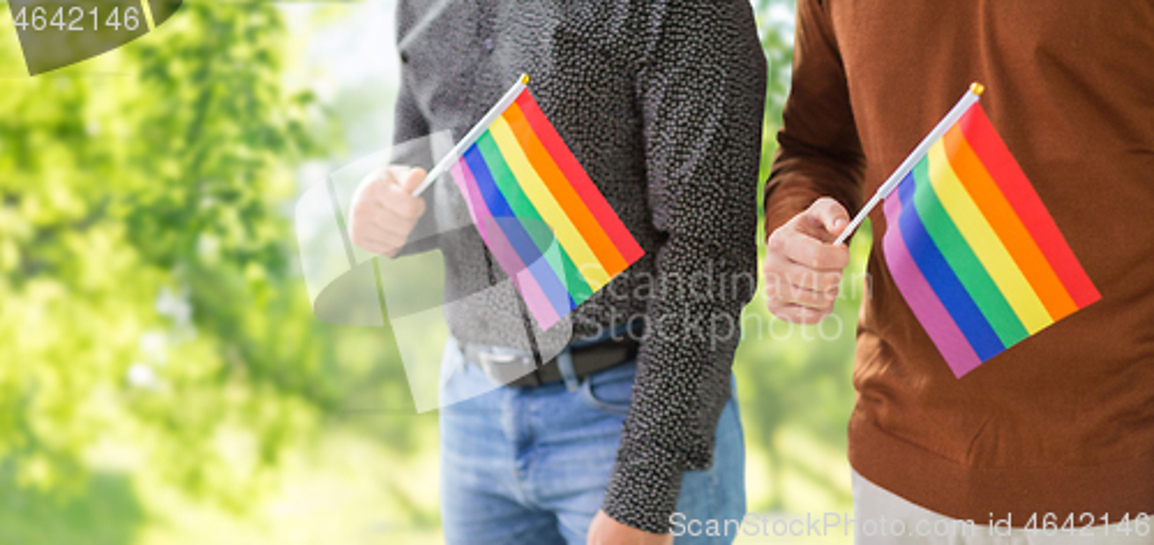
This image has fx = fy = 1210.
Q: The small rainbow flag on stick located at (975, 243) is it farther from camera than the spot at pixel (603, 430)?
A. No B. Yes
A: A.
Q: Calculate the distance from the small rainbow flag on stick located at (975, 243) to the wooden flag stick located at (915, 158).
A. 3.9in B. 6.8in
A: A.
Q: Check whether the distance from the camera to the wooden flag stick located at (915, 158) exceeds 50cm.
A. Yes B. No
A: A.
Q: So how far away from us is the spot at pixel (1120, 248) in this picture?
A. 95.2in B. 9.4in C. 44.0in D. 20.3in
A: C.
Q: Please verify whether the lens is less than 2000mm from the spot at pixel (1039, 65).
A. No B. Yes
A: B.
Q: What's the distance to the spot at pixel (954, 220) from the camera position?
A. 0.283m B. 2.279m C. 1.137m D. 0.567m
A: C.
